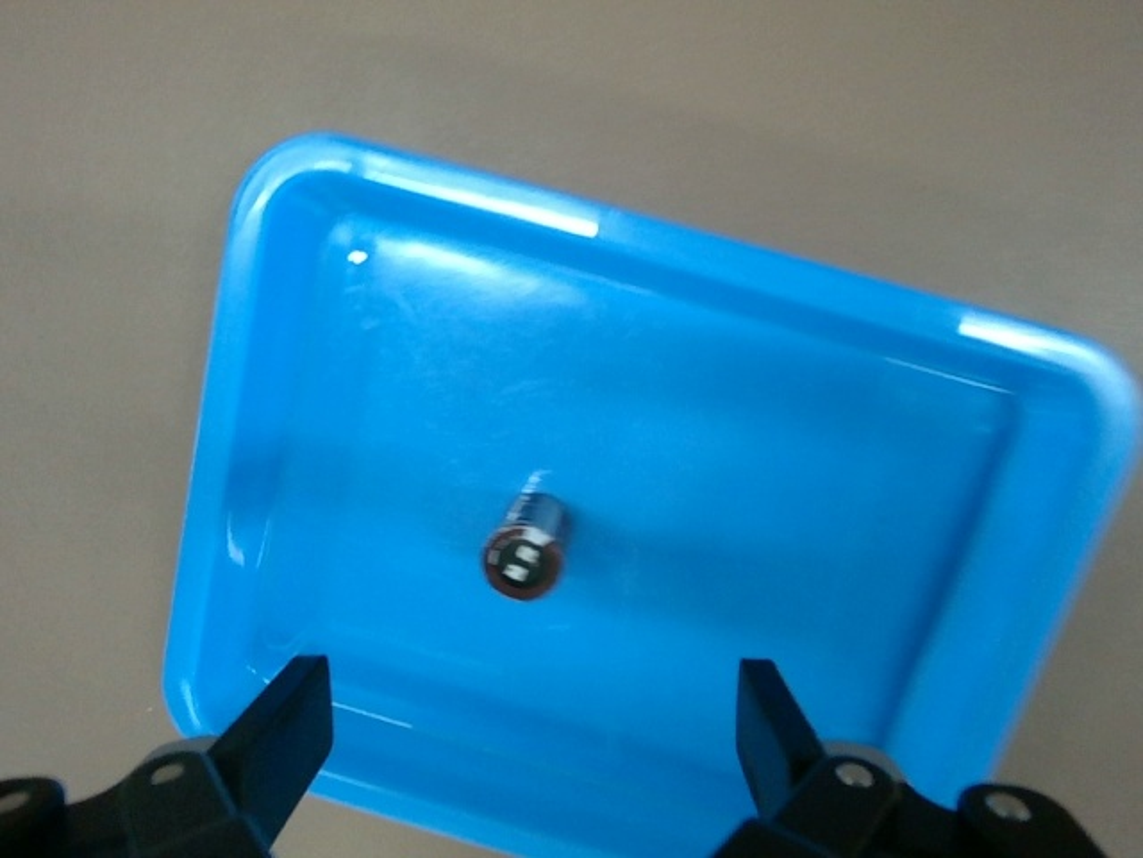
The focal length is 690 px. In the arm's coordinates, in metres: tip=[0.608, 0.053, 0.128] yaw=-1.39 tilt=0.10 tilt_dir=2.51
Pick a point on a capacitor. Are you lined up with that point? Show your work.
Capacitor: at (525, 546)
Where the gripper would land: (569, 559)
Gap right in the image ≈ -0.015 m
Gap up in the image ≈ 0.009 m
Image right, in the arm's axes = (cos(yaw), sin(yaw)) = (cos(-1.39), sin(-1.39)) = (0.180, -0.984)
Image up, in the arm's axes = (-sin(yaw), cos(yaw)) = (0.984, 0.180)
Move = gap right × image right + gap up × image up = -0.015 × (0.180, -0.984) + 0.009 × (0.984, 0.180) = (0.006, 0.016) m
Target = tip + move = (0.608, 0.053) + (0.006, 0.016) = (0.614, 0.069) m
Length of the move = √(0.006² + 0.016²) = 0.017 m
Lined up (within 0.02 m)? 0.017 < 0.02, so yes
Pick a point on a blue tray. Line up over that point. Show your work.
Blue tray: at (847, 478)
Where the gripper would land: (569, 559)
Gap right in the image ≈ 0.111 m
Gap up in the image ≈ 0.024 m
Image right, in the arm's axes = (cos(yaw), sin(yaw)) = (cos(-1.39), sin(-1.39)) = (0.180, -0.984)
Image up, in the arm's axes = (-sin(yaw), cos(yaw)) = (0.984, 0.180)
Move = gap right × image right + gap up × image up = 0.111 × (0.180, -0.984) + 0.024 × (0.984, 0.180) = (0.044, -0.105) m
Target = tip + move = (0.608, 0.053) + (0.044, -0.105) = (0.652, -0.052) m
Length of the move = √(0.044² + (-0.105)²) = 0.114 m
Already lined up (within 0.02 m)? 0.114 ≥ 0.02, so no
